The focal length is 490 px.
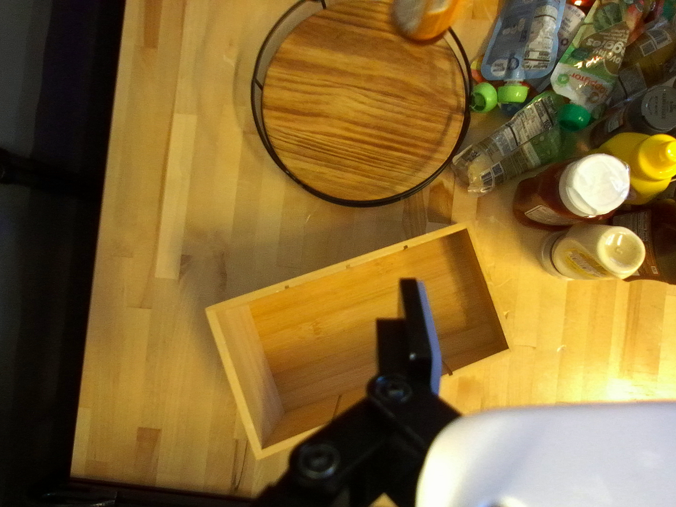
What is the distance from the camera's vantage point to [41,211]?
28.45 inches

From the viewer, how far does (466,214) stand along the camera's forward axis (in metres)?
0.566

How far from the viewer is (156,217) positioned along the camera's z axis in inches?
23.33

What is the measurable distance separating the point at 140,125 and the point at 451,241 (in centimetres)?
39.0

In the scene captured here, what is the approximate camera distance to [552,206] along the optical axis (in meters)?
0.451

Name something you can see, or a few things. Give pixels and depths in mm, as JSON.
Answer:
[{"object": "round tray", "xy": [362, 103], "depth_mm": 554}]

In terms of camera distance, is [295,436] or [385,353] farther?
[295,436]

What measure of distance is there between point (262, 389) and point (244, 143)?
0.282 metres

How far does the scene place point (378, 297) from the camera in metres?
0.561

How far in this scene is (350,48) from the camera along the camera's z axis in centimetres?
55.7

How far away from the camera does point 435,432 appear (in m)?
0.092

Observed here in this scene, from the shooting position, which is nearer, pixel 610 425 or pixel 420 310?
pixel 610 425

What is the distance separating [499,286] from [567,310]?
8.2 centimetres

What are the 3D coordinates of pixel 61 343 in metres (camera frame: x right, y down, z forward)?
(-0.422, 0.139, 0.775)

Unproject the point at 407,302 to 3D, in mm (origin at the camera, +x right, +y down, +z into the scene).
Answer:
(19, 13, 130)

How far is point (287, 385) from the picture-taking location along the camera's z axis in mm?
563

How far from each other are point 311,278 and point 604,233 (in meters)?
0.267

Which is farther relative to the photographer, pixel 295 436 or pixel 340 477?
pixel 295 436
